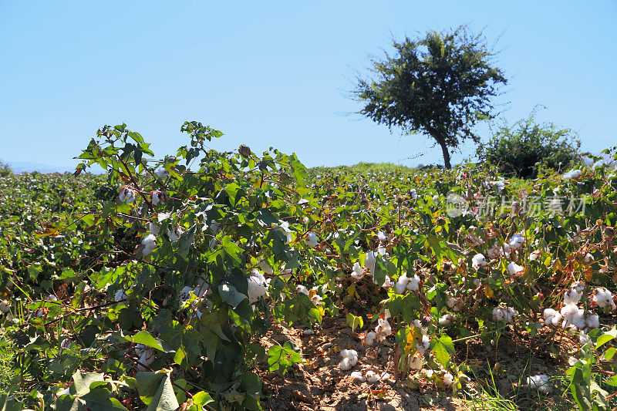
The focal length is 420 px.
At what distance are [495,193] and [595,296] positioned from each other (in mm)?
1401

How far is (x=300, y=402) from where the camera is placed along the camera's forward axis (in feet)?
6.86

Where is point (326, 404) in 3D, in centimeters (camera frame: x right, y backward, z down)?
(9, -209, 98)

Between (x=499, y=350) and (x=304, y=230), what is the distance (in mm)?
1395

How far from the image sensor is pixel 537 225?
9.34 feet

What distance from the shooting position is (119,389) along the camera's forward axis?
1.33 metres

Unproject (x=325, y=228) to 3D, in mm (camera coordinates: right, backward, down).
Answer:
(103, -2629, 144)

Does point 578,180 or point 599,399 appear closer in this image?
point 599,399

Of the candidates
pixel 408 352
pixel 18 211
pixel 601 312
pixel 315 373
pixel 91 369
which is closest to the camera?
pixel 91 369

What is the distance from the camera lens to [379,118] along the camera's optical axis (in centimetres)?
2214

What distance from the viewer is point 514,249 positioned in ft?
8.22

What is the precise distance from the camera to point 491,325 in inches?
96.5

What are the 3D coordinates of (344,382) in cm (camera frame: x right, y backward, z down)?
(19, -228, 95)

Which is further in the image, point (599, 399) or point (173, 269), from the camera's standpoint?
point (173, 269)

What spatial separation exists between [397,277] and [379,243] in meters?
0.22

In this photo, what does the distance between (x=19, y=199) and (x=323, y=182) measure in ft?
13.6

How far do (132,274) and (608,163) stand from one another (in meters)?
3.49

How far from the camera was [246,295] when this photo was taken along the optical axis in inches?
59.9

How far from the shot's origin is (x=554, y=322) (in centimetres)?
217

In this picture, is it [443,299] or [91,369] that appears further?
[443,299]

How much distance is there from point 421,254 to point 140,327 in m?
1.40

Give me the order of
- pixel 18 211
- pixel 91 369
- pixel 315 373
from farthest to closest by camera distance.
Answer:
pixel 18 211
pixel 315 373
pixel 91 369

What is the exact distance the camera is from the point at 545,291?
2.87m
